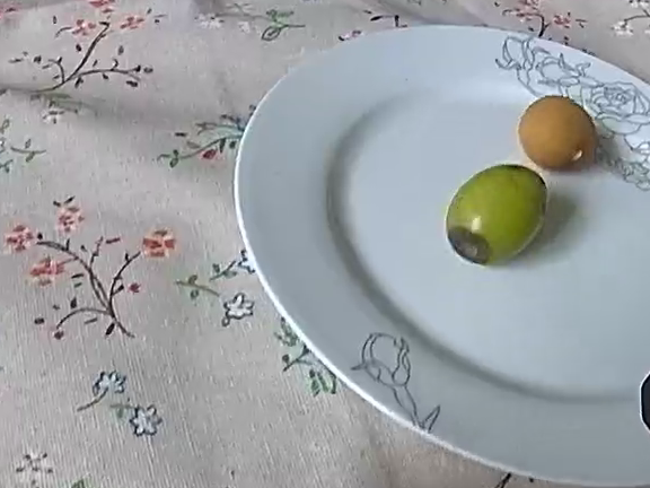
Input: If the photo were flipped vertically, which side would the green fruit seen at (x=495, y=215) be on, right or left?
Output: right
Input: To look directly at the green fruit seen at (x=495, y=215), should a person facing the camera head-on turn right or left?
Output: left
